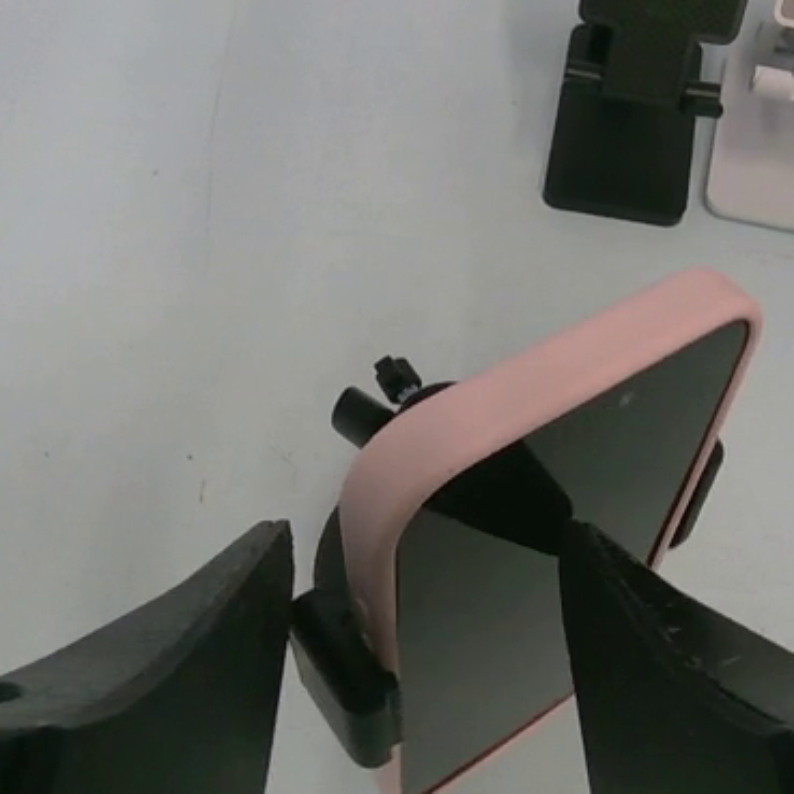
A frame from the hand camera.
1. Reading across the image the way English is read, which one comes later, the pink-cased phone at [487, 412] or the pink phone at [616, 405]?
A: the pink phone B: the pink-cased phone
A
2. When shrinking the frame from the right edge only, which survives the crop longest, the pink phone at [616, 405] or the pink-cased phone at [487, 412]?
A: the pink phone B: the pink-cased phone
B
